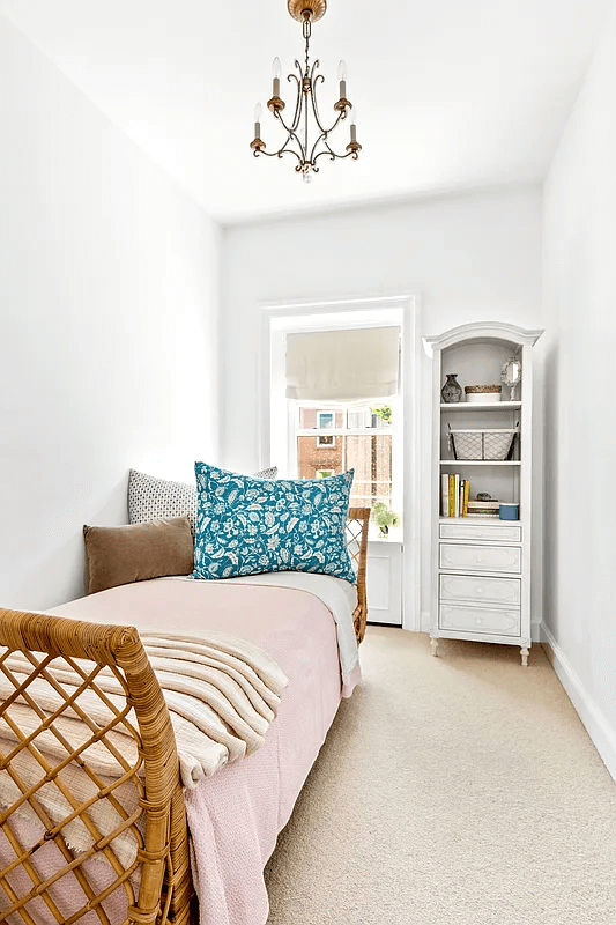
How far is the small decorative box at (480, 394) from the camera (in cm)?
321.3
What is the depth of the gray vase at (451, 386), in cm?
327.0
